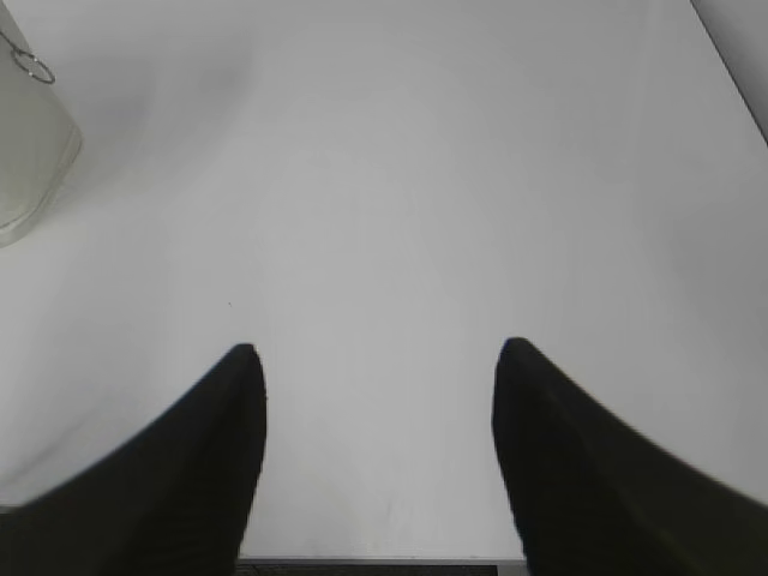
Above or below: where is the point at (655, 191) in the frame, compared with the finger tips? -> Above
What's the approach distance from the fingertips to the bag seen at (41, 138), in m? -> 0.306 m
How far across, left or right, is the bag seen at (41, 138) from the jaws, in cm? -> Left: 22.3 cm
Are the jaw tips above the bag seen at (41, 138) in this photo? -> No
